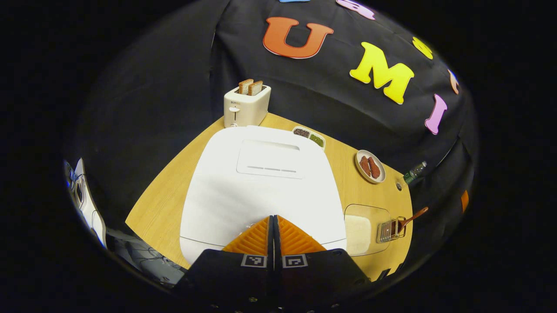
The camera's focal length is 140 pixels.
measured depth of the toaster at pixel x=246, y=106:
15.2 inches
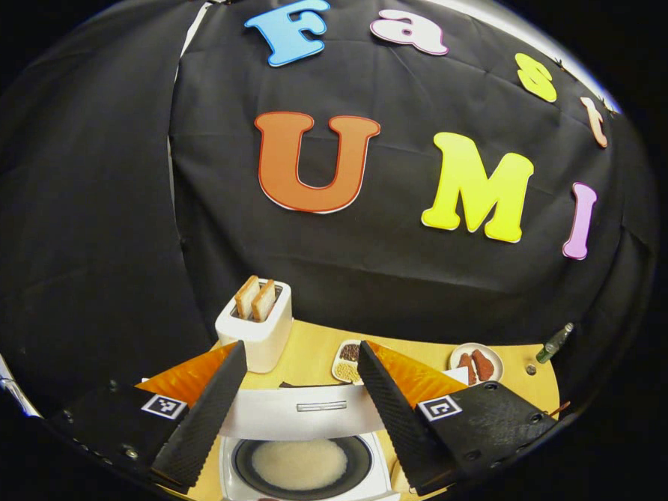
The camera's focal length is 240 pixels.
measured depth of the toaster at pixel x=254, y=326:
16.0 inches
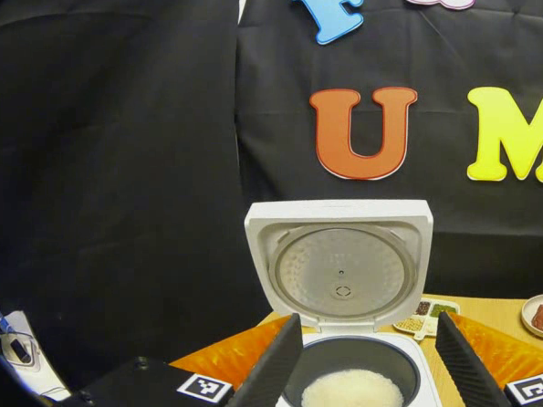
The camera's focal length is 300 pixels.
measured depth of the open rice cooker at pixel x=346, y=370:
15.6 inches
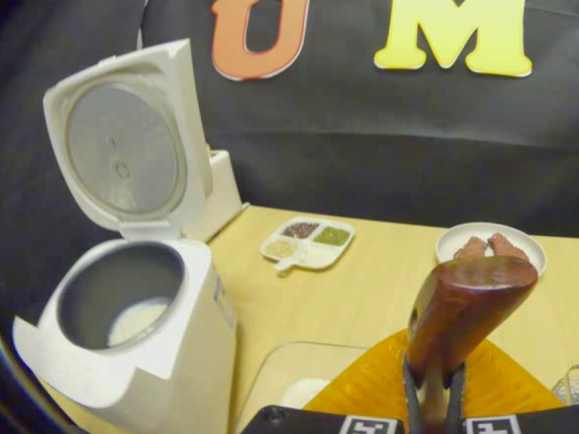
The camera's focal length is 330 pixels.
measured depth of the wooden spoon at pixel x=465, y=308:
2.7 inches
